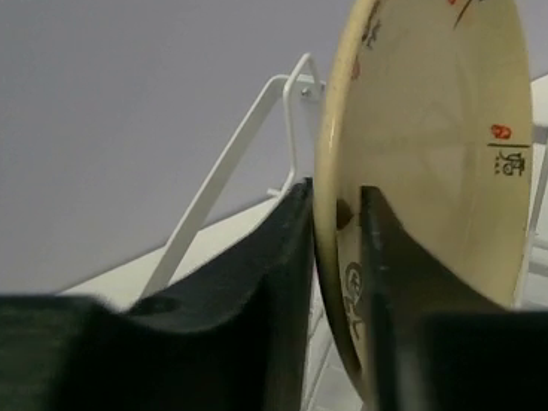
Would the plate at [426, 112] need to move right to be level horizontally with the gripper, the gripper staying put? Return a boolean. false
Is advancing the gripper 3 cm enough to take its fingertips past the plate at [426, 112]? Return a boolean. false
